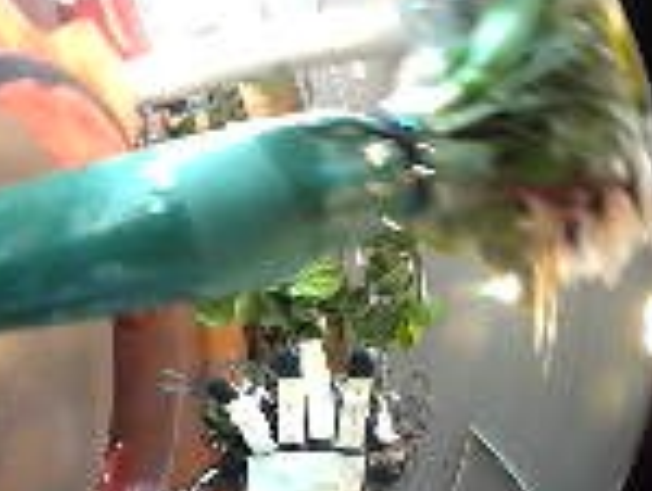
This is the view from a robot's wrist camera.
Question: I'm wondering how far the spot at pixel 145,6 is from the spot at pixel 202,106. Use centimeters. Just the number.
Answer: 198.5

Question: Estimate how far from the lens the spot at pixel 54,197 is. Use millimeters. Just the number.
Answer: 64

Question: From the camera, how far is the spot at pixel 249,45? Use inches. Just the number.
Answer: 114.5

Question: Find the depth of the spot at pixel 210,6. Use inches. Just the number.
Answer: 165.0

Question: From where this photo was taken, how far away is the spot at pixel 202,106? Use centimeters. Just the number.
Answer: 404.3

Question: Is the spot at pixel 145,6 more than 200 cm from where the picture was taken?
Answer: Yes.

